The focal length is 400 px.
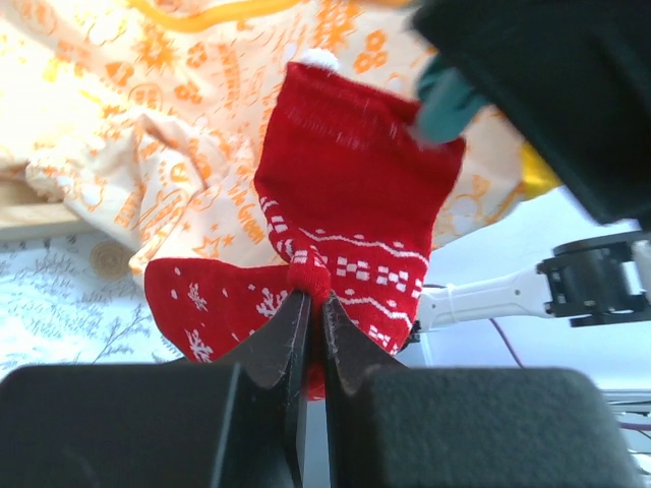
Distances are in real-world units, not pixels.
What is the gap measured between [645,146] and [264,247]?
24.4 centimetres

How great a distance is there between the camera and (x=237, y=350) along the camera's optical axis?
8.7 centimetres

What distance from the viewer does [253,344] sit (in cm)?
9.0

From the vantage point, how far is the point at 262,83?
0.384 metres

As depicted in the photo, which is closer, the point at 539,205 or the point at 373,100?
the point at 373,100

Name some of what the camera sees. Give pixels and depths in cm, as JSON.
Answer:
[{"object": "red snowflake sock", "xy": [351, 193], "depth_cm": 15.6}]

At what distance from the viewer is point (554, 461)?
0.029 metres

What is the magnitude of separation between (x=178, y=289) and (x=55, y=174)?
0.227 meters

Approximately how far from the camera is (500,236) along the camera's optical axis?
80.9 cm

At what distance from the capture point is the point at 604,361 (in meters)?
0.746

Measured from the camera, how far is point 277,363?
7.9cm

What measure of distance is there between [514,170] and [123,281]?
0.360m

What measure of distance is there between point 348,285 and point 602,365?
826 mm

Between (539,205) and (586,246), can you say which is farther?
(539,205)

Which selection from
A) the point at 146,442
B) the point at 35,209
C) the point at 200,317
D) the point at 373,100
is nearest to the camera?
the point at 146,442

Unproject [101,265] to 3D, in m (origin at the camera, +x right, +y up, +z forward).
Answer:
(-0.209, -0.018, 0.383)

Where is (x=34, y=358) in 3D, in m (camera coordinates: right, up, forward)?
(-0.232, -0.091, 0.323)

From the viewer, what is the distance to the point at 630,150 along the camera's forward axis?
0.101 metres
